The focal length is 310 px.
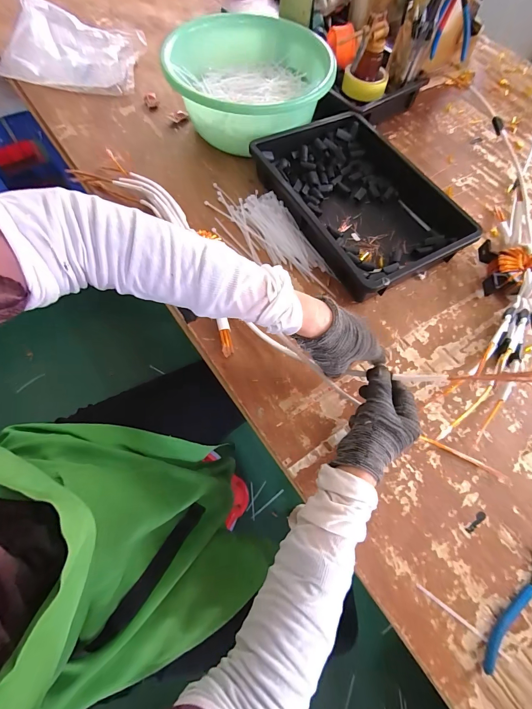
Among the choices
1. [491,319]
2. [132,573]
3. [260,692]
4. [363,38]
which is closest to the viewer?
[260,692]

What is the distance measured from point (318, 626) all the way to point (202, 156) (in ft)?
2.47

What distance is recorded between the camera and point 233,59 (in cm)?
68.3

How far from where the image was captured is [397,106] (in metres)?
0.69

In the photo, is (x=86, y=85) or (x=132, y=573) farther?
(x=86, y=85)

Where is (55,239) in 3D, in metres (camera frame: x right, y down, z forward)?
(-0.152, -0.083, 0.237)

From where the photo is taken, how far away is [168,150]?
0.65 metres

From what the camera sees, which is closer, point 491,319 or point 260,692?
point 260,692

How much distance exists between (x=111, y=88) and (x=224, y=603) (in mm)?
997

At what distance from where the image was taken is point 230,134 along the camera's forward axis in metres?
0.59

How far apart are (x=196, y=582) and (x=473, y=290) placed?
64.2 centimetres

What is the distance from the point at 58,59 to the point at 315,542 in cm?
100.0

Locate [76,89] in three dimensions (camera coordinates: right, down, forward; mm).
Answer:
(-396, -558, 695)

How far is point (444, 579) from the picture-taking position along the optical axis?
342mm

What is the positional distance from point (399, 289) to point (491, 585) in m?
0.42

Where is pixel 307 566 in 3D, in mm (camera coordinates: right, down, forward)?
(38, 192, 275)

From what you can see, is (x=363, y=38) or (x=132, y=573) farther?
(x=363, y=38)

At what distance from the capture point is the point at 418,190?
574 mm

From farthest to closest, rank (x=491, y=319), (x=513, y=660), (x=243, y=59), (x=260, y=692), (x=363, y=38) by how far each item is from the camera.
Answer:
1. (x=243, y=59)
2. (x=363, y=38)
3. (x=491, y=319)
4. (x=513, y=660)
5. (x=260, y=692)

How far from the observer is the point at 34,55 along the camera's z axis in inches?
26.86

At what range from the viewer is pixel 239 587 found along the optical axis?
461mm

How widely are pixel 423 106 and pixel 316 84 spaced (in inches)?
14.60

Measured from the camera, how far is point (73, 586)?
267 mm
